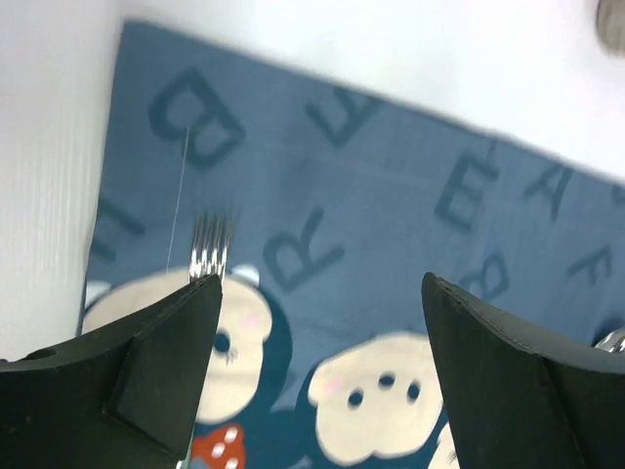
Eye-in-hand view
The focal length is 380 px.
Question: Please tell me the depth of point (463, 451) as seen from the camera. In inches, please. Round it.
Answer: 4 inches

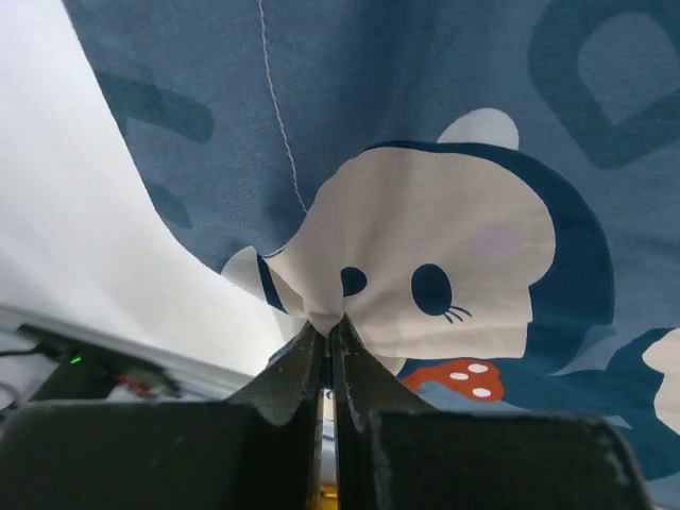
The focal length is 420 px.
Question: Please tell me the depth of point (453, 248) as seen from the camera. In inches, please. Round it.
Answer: 5 inches

